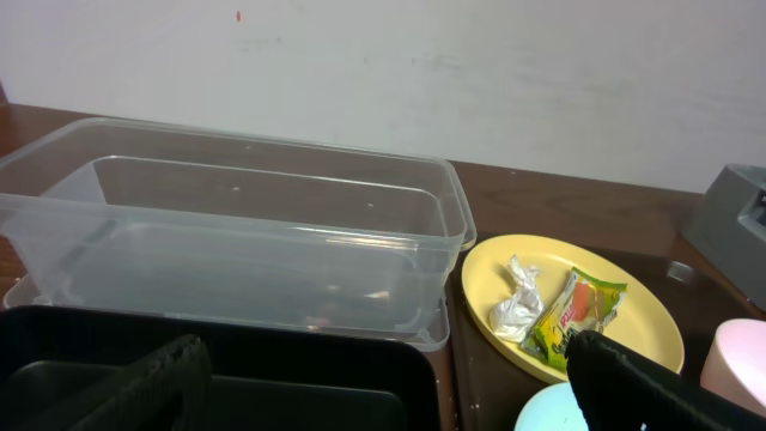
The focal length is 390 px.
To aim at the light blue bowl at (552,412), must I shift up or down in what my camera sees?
Down.
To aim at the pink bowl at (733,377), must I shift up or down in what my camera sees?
Down.
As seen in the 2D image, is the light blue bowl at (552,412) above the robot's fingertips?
No.
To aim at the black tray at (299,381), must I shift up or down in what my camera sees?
Down.
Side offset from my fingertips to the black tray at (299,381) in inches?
Left by 2 in.
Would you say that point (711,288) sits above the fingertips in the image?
Yes.
